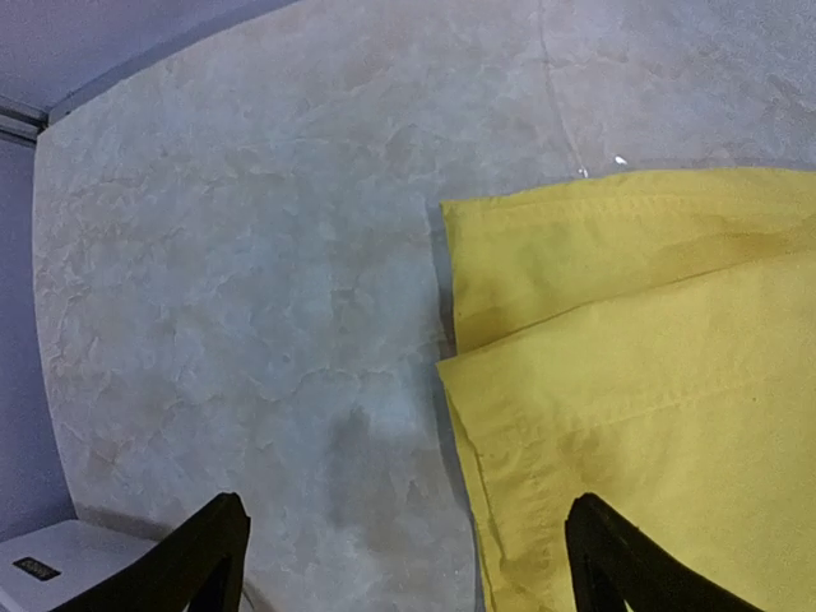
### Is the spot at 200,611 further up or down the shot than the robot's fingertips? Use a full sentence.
The spot at 200,611 is further down in the shot.

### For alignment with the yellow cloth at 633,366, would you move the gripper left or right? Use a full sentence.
To line up with the yellow cloth at 633,366, the gripper must shift right.

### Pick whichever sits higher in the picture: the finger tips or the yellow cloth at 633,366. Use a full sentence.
In the picture, the yellow cloth at 633,366 appears higher than the finger tips.

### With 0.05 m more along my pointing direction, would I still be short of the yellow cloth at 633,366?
yep

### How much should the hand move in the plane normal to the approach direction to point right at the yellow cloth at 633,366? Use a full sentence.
The sideways and vertical offset from the gripper's axis to the yellow cloth at 633,366 is 0.109 m right and 0.021 m down.

